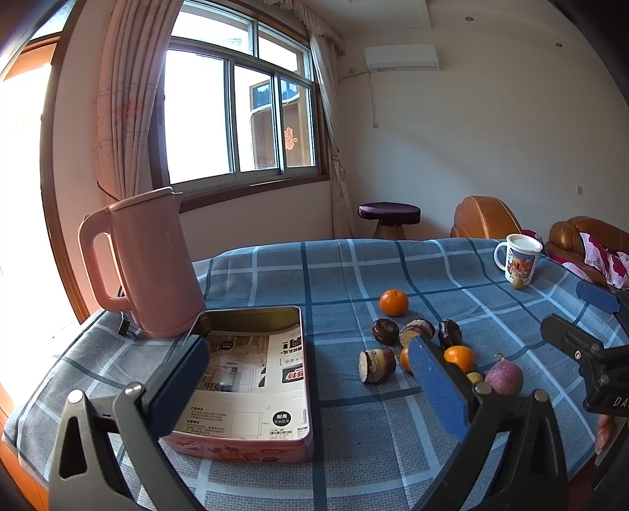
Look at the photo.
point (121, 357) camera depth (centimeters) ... 27.6
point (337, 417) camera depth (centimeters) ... 21.1
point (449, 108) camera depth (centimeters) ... 173.9
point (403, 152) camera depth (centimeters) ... 221.0
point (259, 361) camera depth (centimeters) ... 29.3
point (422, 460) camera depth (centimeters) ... 14.7
